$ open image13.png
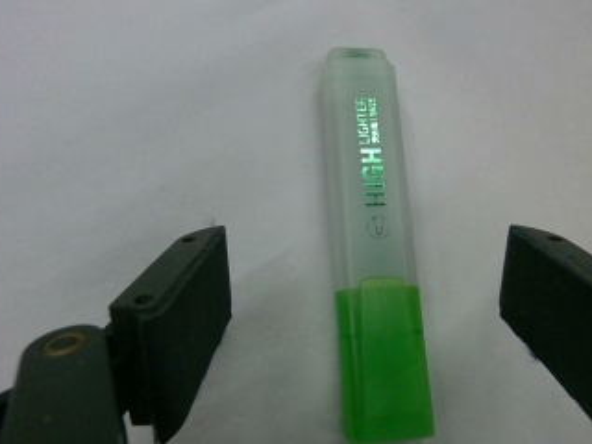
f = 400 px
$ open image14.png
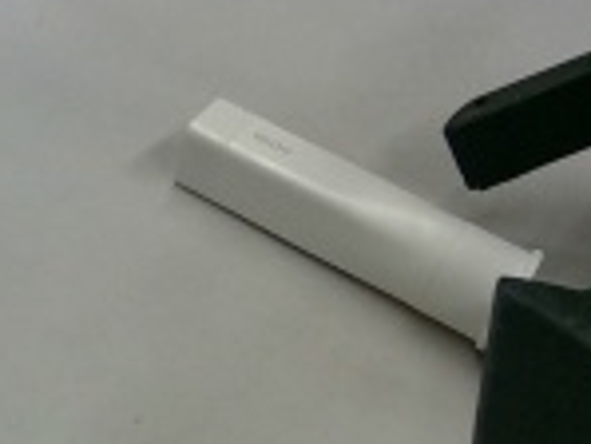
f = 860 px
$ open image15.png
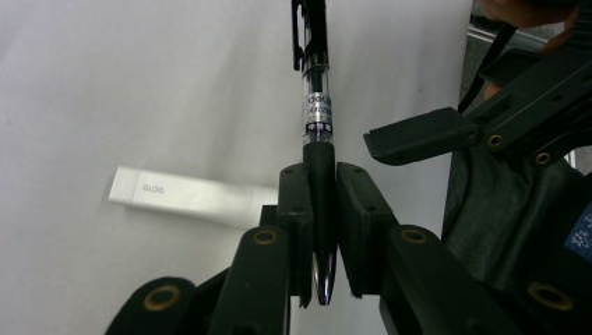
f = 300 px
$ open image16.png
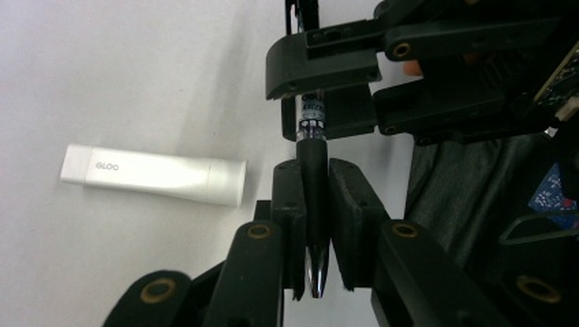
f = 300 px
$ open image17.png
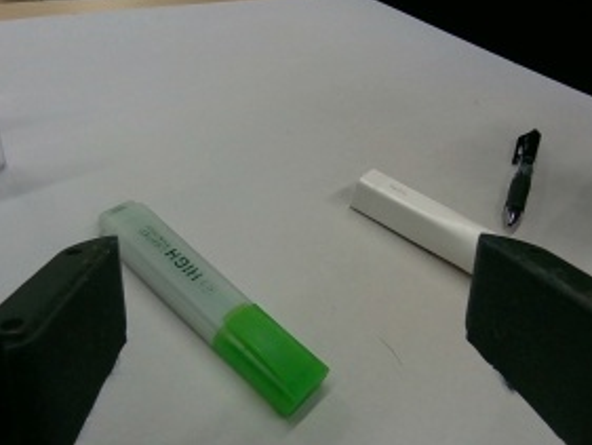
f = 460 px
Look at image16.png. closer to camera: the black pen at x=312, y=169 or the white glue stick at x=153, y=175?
black pen
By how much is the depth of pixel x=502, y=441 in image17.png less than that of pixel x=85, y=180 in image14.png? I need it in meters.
0.046
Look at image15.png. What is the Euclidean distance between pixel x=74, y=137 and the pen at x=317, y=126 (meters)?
0.156
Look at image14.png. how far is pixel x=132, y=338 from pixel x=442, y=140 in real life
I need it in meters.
0.137
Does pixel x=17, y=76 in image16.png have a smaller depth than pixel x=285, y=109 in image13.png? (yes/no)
No.
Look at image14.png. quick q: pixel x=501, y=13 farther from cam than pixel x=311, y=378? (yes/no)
Yes.
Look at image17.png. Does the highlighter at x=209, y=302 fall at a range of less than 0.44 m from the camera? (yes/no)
Yes.
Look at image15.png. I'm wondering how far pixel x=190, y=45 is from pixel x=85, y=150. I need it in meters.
0.092
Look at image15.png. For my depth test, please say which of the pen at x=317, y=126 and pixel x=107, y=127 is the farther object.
pixel x=107, y=127
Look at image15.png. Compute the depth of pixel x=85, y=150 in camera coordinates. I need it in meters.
0.173
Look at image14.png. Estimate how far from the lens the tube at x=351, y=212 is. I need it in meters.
0.216
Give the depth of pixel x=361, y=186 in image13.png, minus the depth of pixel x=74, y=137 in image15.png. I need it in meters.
-0.053
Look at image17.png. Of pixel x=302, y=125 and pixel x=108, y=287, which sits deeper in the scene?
pixel x=302, y=125
